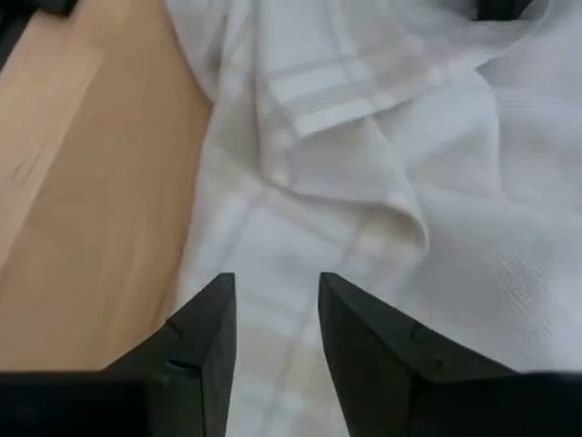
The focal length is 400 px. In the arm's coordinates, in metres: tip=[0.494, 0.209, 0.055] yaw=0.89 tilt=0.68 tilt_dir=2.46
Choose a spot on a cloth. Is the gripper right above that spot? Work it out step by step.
Cloth: at (414, 165)
Where the gripper would land: (267, 307)
Error right in the picture ≈ 0.064 m
Error up in the picture ≈ 0.059 m
Picture right, in the arm's axes = (cos(yaw), sin(yaw)) = (cos(0.89), sin(0.89)) = (0.629, 0.777)
Picture up, in the arm's axes = (-sin(yaw), cos(yaw)) = (-0.777, 0.629)
Move = error right · picture right + error up · picture up = 0.064 · (0.629, 0.777) + 0.059 · (-0.777, 0.629) = (-0.006, 0.087) m
Goal = tip + move = (0.494, 0.209) + (-0.006, 0.087) = (0.488, 0.296) m
Length of the move = √((-0.006)² + 0.087²) = 0.087 m
Lined up (within 0.02 m)? 0.087 ≥ 0.02, so no
